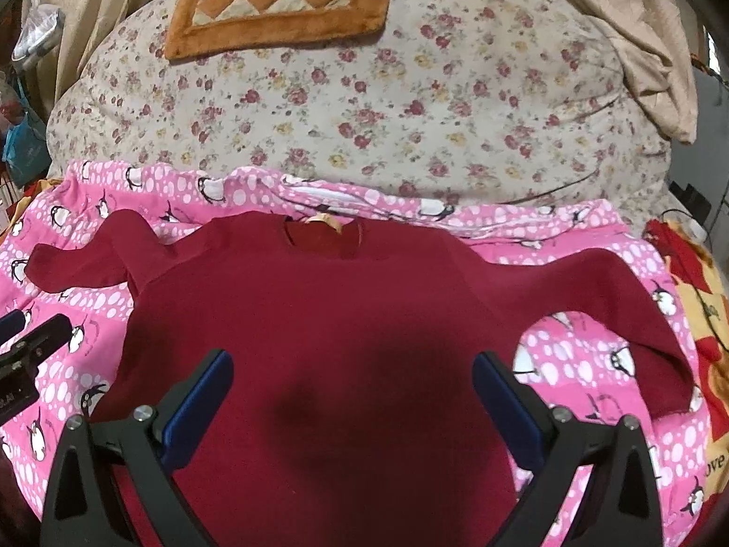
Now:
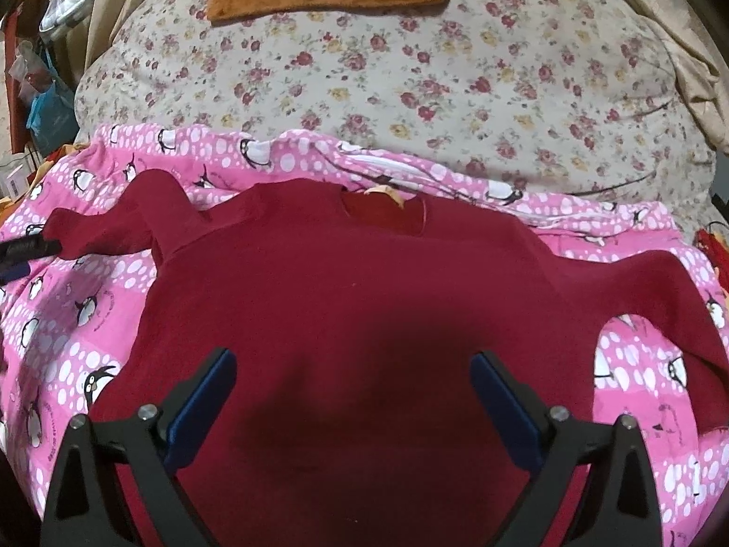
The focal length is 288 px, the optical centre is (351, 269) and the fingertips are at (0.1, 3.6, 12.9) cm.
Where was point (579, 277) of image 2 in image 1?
[504, 282]
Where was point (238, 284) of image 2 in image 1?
[200, 310]
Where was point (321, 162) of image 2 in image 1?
[268, 196]
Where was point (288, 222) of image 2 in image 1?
[239, 254]
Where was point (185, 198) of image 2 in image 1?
[152, 234]
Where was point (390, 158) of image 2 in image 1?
[328, 188]
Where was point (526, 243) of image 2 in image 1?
[452, 255]
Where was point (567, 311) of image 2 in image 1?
[489, 315]
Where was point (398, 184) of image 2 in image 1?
[336, 211]
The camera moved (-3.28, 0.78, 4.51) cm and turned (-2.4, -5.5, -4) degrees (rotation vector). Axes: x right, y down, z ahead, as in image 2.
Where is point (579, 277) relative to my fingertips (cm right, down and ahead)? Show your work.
Same point in image 1: (504, 282)
Lens distortion: too large to triangulate
Depth by eye ≈ 21.5 cm
Right of the camera ≈ 22.3 cm
Down from the camera ≈ 0.7 cm
From the fingertips = (right, down, depth) − fingertips = (22.3, 0.7, 21.5) − (0.1, 3.6, 12.9) = (22.2, -2.9, 8.6) cm
Between the fingers? no
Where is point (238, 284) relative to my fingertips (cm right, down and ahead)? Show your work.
Same point in image 1: (200, 310)
Lens distortion: too large to triangulate
Depth by eye ≈ 21.6 cm
Right of the camera ≈ -9.0 cm
Down from the camera ≈ 1.2 cm
From the fingertips = (right, down, depth) − fingertips = (-9.0, 1.2, 21.6) − (0.1, 3.6, 12.9) = (-9.1, -2.4, 8.7) cm
Between the fingers? no
